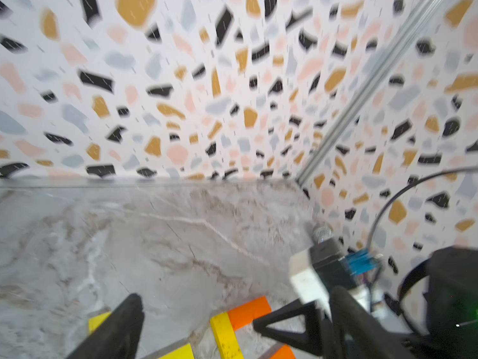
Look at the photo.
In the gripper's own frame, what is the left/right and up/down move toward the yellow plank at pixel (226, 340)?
0.2 centimetres to the left, 27.2 centimetres down

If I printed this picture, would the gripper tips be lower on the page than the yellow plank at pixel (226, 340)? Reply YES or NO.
NO

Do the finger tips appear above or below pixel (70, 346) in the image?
above

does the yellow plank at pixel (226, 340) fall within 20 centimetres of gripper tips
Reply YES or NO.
NO

